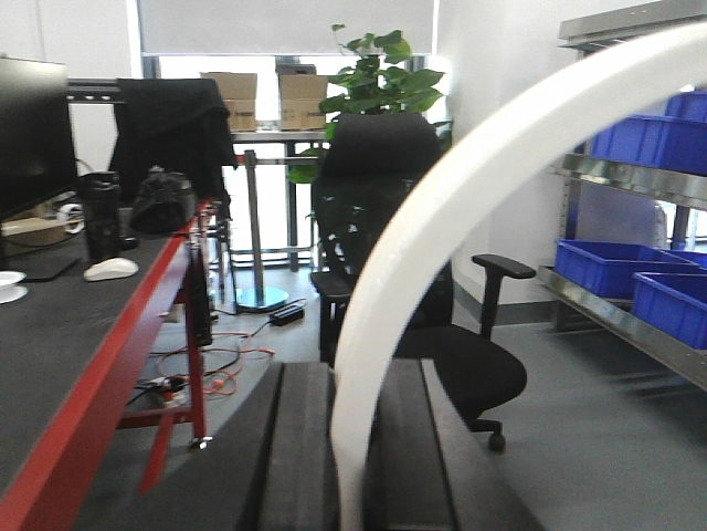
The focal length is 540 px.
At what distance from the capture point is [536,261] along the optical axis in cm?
253.5

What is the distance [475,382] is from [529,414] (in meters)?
0.654

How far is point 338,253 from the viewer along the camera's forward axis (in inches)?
66.17

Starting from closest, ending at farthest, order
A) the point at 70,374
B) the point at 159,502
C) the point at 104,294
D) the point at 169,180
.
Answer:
the point at 159,502
the point at 70,374
the point at 104,294
the point at 169,180

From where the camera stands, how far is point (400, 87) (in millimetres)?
2715

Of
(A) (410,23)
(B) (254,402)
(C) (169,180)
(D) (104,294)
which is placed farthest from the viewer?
(A) (410,23)

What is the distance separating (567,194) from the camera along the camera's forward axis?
240.0 centimetres

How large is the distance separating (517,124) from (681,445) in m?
2.137

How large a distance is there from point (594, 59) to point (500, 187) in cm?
2.3

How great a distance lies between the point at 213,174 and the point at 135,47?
142.1 centimetres

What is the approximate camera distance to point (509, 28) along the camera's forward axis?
223.2cm

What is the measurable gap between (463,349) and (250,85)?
165.7 centimetres

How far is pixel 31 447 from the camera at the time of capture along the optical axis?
2.020 feet

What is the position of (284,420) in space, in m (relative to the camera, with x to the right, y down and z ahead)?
(-0.009, 0.029, 0.090)

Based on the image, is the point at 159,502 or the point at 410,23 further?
the point at 410,23

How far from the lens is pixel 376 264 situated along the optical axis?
9.1cm

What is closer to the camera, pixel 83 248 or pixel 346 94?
pixel 83 248

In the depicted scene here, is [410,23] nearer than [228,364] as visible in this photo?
No

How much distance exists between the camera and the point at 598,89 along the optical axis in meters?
0.076

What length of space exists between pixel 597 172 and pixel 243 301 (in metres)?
1.742

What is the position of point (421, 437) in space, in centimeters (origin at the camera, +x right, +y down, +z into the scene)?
(1.3, 3.1, 8.6)

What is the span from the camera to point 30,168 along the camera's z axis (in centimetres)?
117.3

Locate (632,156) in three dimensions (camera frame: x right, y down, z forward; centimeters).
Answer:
(97.7, -28.0, 184.5)
